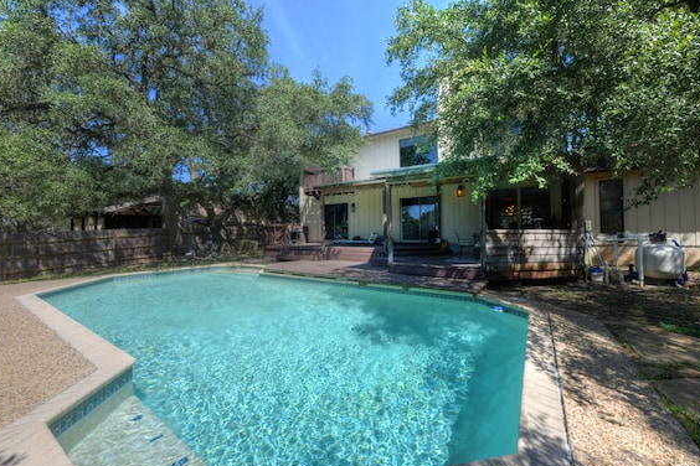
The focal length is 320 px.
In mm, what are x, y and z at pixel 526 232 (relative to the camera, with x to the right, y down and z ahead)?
(4672, -29, 8155)

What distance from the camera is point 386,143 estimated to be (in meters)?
15.9

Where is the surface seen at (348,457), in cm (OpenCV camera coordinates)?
(-1, 213, 308)

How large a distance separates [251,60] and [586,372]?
52.1 feet

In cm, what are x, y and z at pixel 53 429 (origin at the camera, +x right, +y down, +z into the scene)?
(-264, 175, 297)

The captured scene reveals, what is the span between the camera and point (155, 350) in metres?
5.53

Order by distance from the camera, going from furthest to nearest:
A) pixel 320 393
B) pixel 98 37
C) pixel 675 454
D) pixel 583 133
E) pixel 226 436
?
pixel 98 37, pixel 583 133, pixel 320 393, pixel 226 436, pixel 675 454

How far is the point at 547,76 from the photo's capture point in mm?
5394

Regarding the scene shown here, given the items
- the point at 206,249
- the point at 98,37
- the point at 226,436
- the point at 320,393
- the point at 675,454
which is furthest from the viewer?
the point at 206,249

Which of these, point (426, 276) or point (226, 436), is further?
point (426, 276)

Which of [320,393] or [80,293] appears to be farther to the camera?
[80,293]

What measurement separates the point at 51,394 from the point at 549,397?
4884 mm

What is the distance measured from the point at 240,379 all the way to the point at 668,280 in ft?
32.3

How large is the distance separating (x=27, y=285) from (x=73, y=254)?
345cm

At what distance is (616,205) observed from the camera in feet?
33.5

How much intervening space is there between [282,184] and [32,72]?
40.4 ft

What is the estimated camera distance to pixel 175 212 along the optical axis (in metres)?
16.6

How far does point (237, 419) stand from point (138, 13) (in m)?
14.3

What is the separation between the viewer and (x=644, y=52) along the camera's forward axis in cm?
389

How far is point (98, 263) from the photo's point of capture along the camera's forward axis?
13973 millimetres

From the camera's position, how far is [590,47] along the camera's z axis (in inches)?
191

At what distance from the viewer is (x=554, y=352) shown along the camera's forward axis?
3951mm
